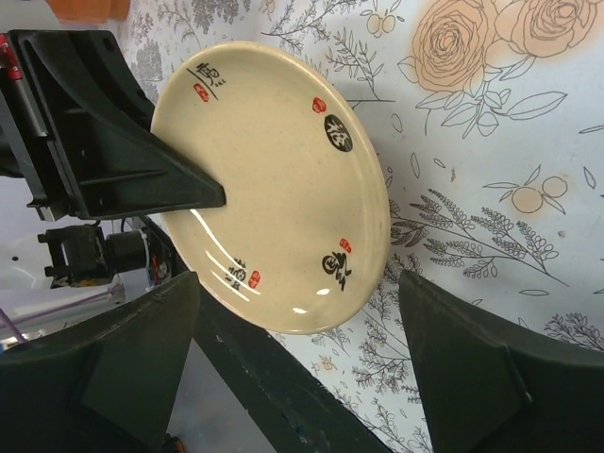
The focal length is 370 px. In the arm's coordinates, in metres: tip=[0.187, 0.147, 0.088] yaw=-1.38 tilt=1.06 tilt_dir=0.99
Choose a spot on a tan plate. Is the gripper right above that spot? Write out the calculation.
Tan plate: at (290, 255)
Where the gripper would land: (362, 261)
Error right in the picture ≈ -0.049 m
Error up in the picture ≈ -0.007 m
Picture right, in the arm's axes = (cos(yaw), sin(yaw)) = (cos(-1.38), sin(-1.38)) = (0.190, -0.982)
Picture up, in the arm's axes = (-sin(yaw), cos(yaw)) = (0.982, 0.190)
Move = error right × picture right + error up × picture up = -0.049 × (0.190, -0.982) + (-0.007) × (0.982, 0.190) = (-0.016, 0.047) m
Target = tip + move = (0.187, 0.147) + (-0.016, 0.047) = (0.171, 0.194) m
Length of the move = √((-0.016)² + 0.047²) = 0.050 m
Lined up (within 0.02 m)? 0.050 ≥ 0.02, so no
